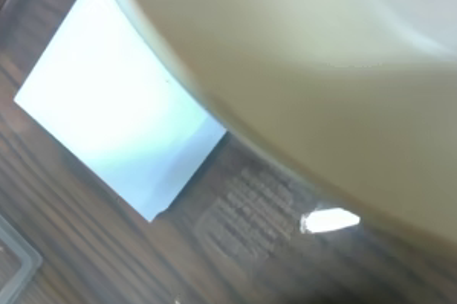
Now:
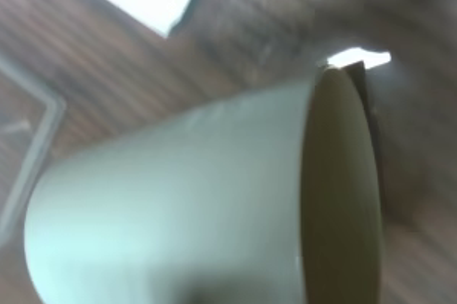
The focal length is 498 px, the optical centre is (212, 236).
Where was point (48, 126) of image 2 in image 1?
[20, 280]
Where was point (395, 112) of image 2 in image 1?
out of view
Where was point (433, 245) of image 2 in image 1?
out of view
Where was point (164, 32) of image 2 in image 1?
[149, 218]
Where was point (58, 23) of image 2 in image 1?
[47, 188]
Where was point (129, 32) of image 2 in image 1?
[115, 210]
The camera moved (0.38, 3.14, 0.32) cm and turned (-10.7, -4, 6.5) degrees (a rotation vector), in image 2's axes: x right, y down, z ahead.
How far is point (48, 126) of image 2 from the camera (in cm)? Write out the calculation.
Same point in image 1: (20, 280)
Lens distortion: small
With the camera's turn undone = (20, 280) rotated by (10.7, 4, -6.5) degrees = (60, 206)
Disparity in y = 206 - 126 = 80 px
Pixels from centre = 206 - 236 = -30 px
Depth = (focal length × move down - pixels from centre × move ahead) / disparity = (498 × 3.14 - (-30) × 0.32) / 80 = (1563.72 - (-9.6)) / 80 = 1573.32 / 80 = 19.7 cm
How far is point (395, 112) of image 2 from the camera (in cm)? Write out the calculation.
Same point in image 1: out of view, so can't triangulate
Estimated depth ≈ 15.0 cm
